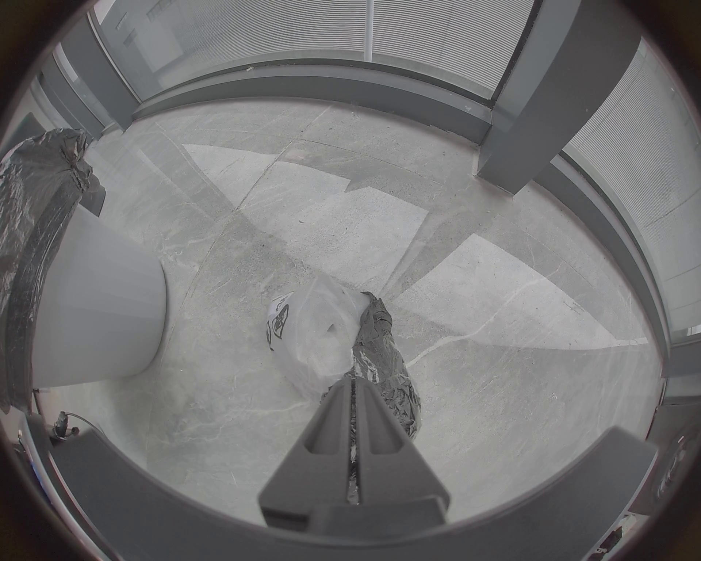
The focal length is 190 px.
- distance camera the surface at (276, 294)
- 0.224 meters
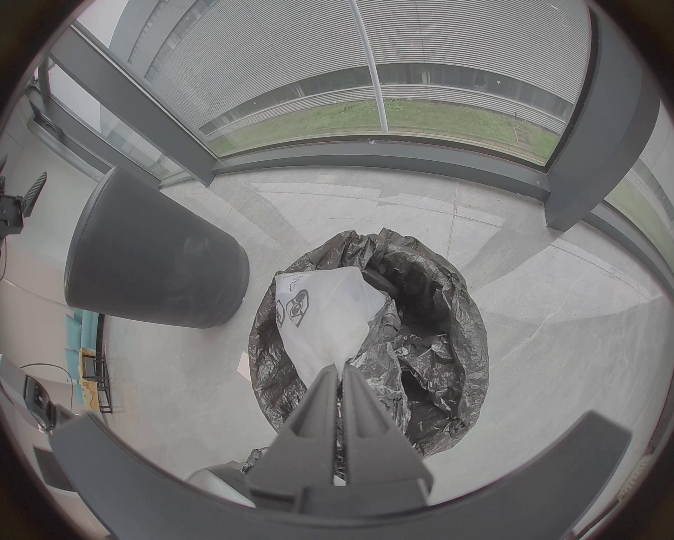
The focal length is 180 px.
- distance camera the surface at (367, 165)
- 0.481 meters
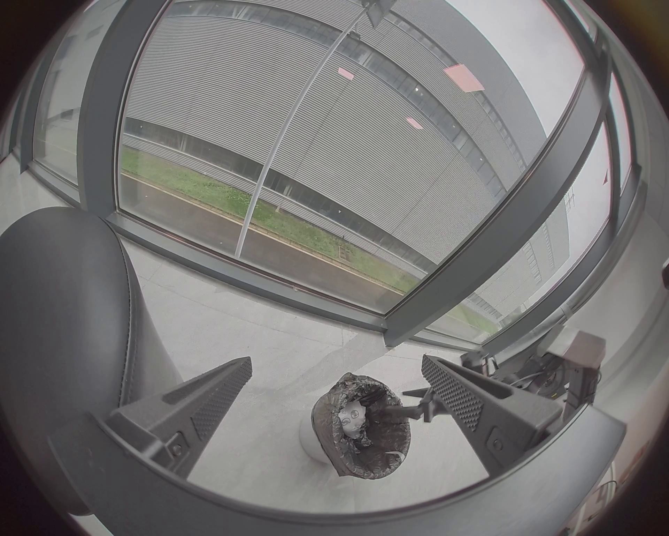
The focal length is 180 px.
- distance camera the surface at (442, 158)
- 0.463 meters
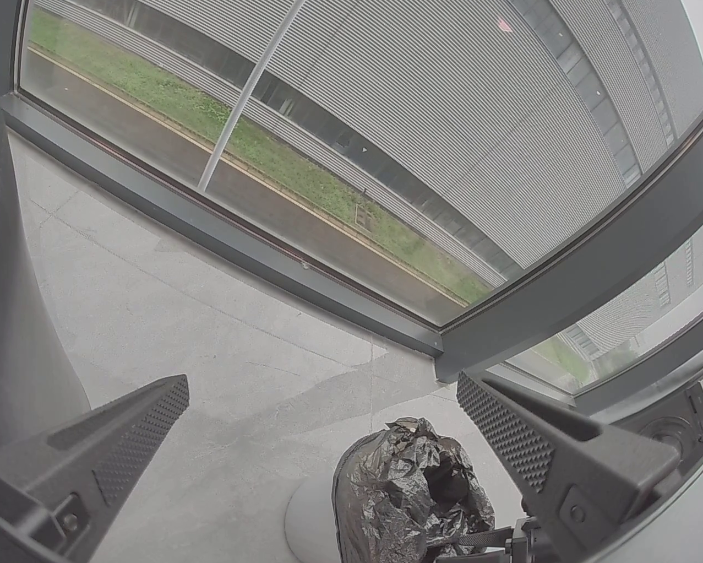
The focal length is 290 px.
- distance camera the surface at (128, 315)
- 0.396 meters
